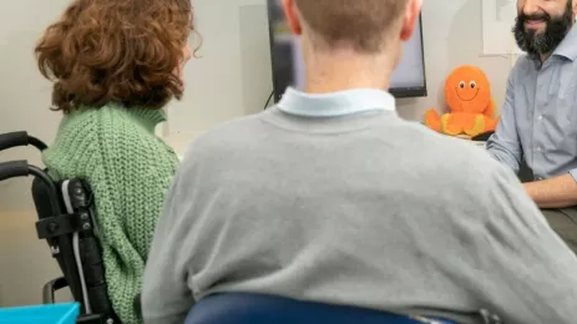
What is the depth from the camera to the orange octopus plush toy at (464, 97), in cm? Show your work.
Edges: (424, 118), (497, 118)
True size across the view: about 27.1 cm
Size in pixels = 497 - 424 = 73 px
Focal length: about 800 px
Distance = focal length * true size / size in pixels = 800 * 27.1 / 73 = 297.0 cm
